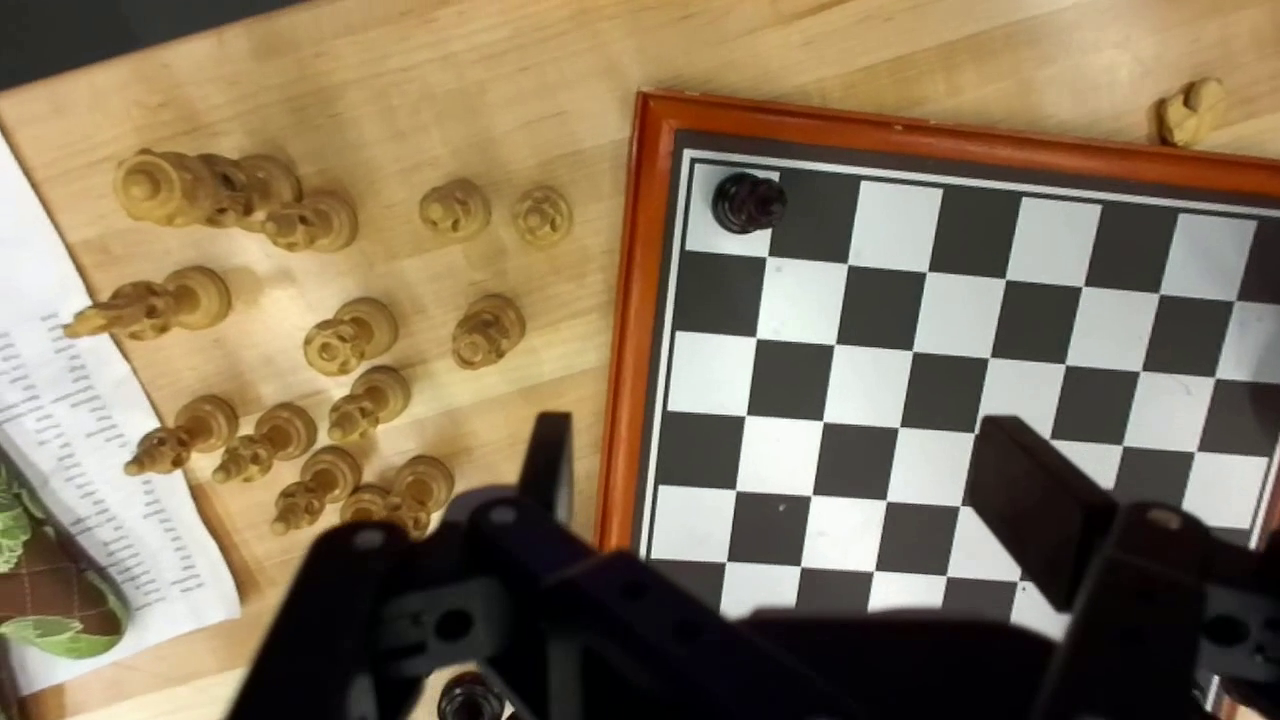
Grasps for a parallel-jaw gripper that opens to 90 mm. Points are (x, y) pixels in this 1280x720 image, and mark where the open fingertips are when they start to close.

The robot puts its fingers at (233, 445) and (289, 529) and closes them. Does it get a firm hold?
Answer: No

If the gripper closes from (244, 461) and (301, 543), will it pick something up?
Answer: No

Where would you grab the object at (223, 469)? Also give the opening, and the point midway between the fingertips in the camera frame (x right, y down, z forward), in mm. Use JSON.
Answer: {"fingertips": [[219, 423], [296, 480]], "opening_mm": 42, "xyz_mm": [-176, 42, 338]}

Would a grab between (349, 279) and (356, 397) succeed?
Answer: No

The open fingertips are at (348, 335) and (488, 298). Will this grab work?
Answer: No

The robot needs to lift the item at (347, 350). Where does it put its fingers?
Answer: [[291, 336], [414, 342]]

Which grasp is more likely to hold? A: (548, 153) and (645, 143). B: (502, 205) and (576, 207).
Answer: B

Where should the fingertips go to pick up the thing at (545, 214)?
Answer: [[538, 262], [541, 169]]

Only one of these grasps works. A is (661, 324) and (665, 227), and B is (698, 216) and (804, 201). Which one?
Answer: B

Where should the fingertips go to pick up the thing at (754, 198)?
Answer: [[750, 252], [754, 152]]

